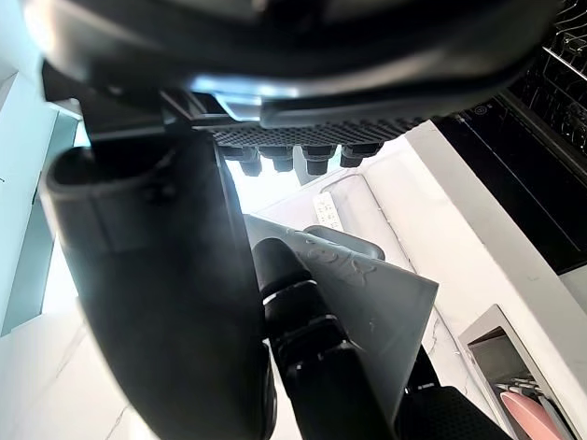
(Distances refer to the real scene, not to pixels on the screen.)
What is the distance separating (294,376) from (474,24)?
0.287 ft

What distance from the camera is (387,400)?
0.262 ft

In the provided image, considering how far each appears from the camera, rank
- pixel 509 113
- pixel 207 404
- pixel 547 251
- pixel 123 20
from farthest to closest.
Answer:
pixel 509 113 > pixel 547 251 > pixel 207 404 > pixel 123 20

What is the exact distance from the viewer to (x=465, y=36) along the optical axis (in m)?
0.043

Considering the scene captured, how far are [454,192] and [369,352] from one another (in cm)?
30.1

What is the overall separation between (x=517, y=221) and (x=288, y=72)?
37.0 cm

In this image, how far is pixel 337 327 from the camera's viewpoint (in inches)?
3.25

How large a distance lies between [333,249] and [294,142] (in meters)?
0.046

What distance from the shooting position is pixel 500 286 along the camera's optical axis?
30.4cm

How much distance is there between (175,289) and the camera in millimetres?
54

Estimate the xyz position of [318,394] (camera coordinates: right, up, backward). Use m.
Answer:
(0.007, -0.049, -0.077)

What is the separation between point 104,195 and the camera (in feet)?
0.153

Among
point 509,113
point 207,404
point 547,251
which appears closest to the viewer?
point 207,404

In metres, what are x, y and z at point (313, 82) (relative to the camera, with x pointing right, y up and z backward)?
(0.003, 0.023, -0.048)

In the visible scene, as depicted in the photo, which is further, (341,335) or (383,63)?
(341,335)

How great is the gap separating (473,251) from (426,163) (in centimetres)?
12.5

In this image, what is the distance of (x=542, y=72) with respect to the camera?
0.396 meters

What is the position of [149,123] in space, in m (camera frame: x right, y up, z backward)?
(-0.026, 0.017, -0.051)

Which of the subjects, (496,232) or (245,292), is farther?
(496,232)

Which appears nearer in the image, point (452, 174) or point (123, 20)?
point (123, 20)

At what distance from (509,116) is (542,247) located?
0.634 ft

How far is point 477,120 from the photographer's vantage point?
0.390 m

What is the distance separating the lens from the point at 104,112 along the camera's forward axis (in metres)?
0.050
